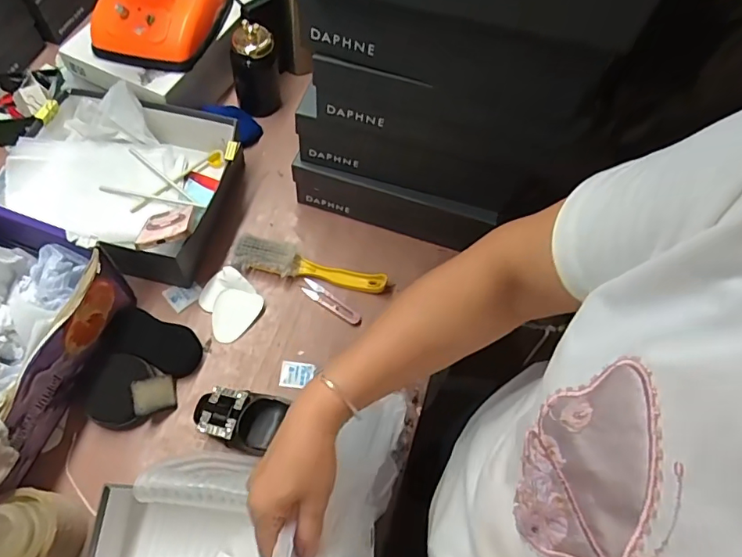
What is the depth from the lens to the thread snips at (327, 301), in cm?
74.2
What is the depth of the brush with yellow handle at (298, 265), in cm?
75.7
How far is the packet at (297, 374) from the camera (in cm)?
69.4
